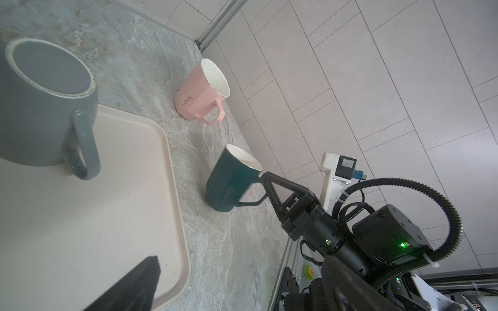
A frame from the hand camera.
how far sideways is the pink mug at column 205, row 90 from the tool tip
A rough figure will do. 6 centimeters left
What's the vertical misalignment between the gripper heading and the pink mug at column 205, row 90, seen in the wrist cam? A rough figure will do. 6 centimeters up
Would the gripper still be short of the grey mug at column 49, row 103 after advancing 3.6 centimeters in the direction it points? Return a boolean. True
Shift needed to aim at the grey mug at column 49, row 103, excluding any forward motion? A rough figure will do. 15 centimeters left, then 7 centimeters up
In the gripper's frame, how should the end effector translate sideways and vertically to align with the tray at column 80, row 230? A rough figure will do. 18 centimeters left, then 6 centimeters down
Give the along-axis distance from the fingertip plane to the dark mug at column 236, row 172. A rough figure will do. About 21 centimeters
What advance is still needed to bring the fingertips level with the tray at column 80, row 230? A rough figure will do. About 9 centimeters
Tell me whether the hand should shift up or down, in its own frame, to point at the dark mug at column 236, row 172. Down
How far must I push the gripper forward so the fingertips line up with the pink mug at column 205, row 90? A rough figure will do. About 30 centimeters
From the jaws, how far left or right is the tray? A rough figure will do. 18 centimeters left
